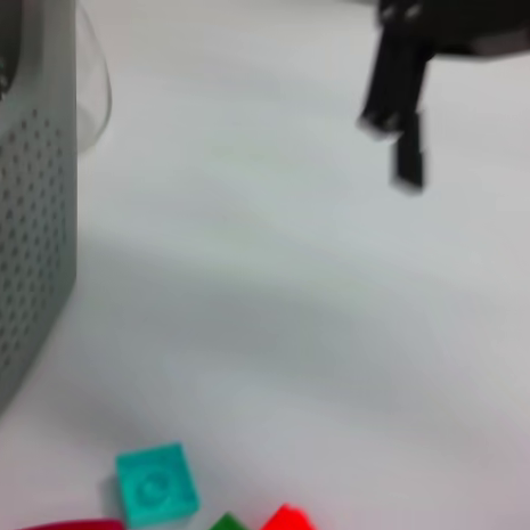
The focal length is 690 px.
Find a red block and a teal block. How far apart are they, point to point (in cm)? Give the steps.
Red block: at (288, 529), depth ~ 29.2 cm
Teal block: at (154, 475), depth ~ 31.2 cm
Gap in the image plane ~ 6.0 cm
Depth gap = 31.2 - 29.2 = 2.0 cm
Distance = sqrt(gap in the image plane**2 + depth gap**2) = sqrt(6.0**2 + 2.0**2) = 6.3 cm
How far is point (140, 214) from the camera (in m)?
0.46
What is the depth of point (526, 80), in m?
0.67
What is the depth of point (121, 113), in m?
0.56
